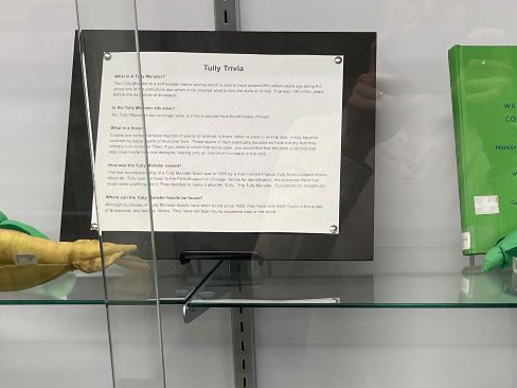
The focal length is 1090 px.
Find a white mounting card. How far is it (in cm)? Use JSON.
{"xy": [219, 143], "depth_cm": 115.5}
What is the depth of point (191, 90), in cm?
115.1
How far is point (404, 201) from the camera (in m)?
1.27
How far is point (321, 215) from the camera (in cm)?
117.3
